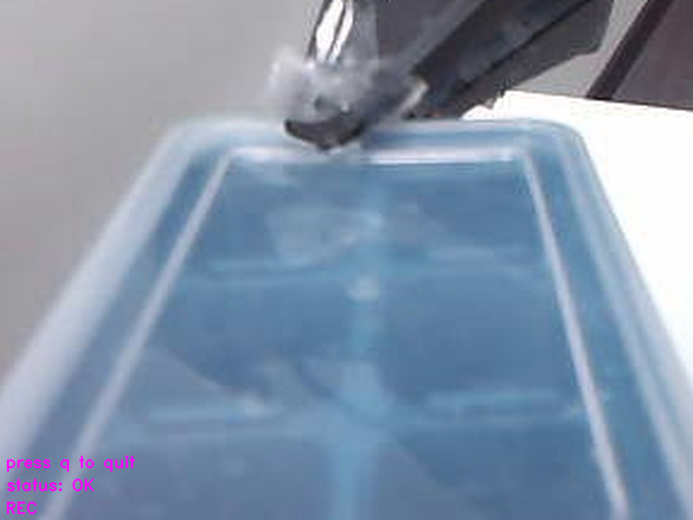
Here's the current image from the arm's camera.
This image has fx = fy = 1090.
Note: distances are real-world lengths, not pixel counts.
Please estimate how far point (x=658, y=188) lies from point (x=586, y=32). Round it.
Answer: 36 cm
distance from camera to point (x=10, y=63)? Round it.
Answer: 82 cm
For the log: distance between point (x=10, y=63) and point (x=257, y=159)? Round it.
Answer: 71 cm
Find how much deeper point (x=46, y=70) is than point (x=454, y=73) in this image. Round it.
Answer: 67 cm
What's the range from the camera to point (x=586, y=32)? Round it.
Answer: 22 cm
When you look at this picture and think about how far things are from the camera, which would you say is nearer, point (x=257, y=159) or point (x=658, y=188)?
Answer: Point (x=257, y=159)
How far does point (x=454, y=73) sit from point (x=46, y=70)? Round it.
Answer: 72 cm
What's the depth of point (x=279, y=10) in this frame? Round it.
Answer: 105 cm
